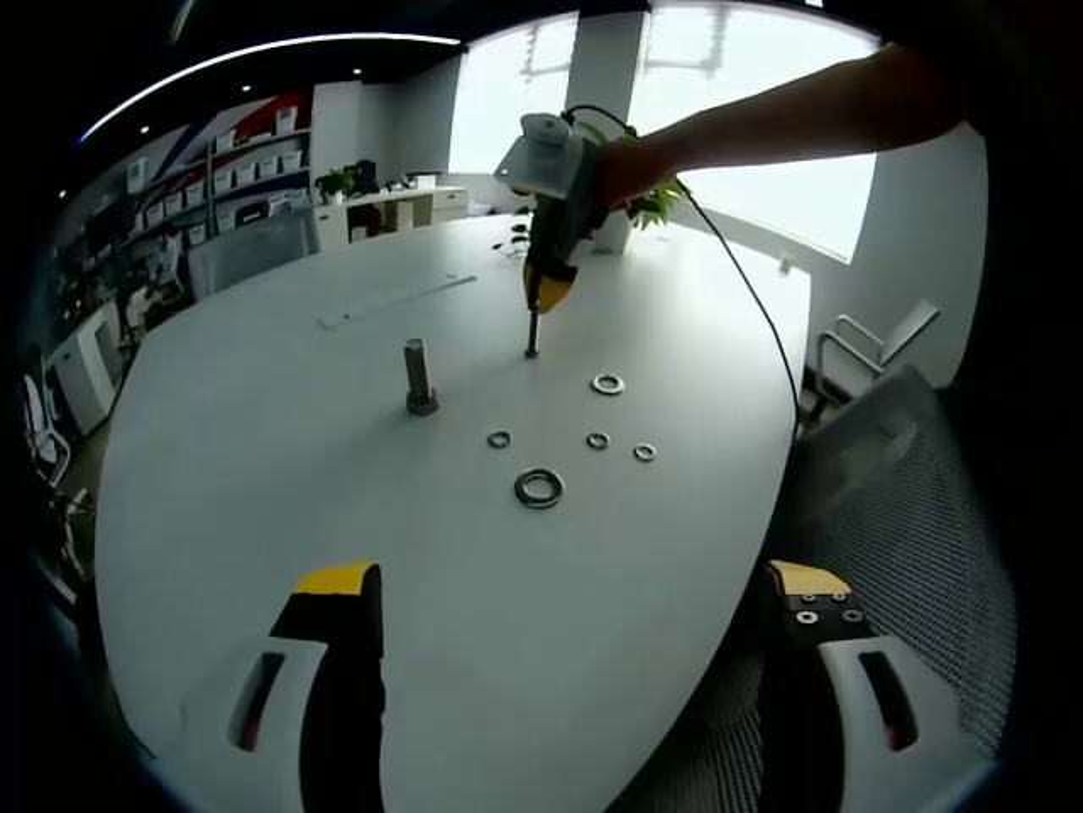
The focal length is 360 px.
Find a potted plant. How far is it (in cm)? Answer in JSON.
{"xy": [335, 185], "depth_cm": 218.5}
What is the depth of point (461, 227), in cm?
104.7
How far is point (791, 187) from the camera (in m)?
1.630
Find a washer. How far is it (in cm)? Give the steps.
Position in the image: (535, 475)
Edge pixels: (515, 488), (562, 488)
Size in pixels = 562 - 515 = 47 px
Real size ~ 3.5 cm
Depth = focal length * real size / size in pixels = 360 * 3.5 / 47 = 26.8 cm
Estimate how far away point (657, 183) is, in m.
0.270
